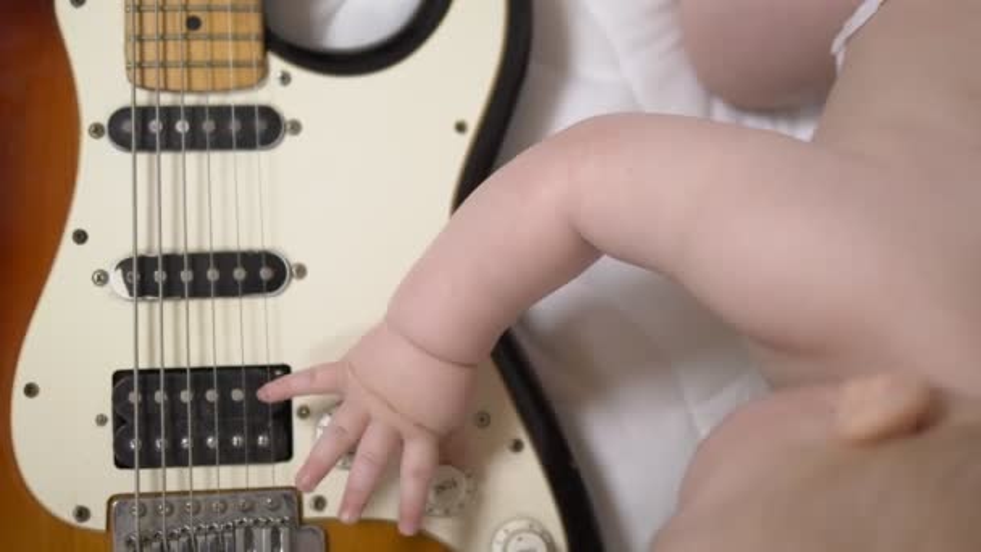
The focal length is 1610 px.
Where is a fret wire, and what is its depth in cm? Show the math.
Location: (200, 37)
Edges: (129, 37), (262, 36)
Size in pixels = √((262 - 129)² + (37 - 36)²) = 133 px
Physical size ≈ 5.4 cm
Distance = focal length × physical size / size in pixels = 1610 × 5.4 / 133 = 65.4 cm
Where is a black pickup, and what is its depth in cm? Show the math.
Location: (207, 415)
Edges: (113, 417), (291, 418)
Size in pixels = √((291 - 113)² + (418 - 417)²) = 178 px
Physical size ≈ 7.0 cm
Distance = focal length × physical size / size in pixels = 1610 × 7.0 / 178 = 63.3 cm
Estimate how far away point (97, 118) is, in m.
0.643
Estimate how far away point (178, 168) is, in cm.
64.4
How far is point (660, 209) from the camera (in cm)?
56.3
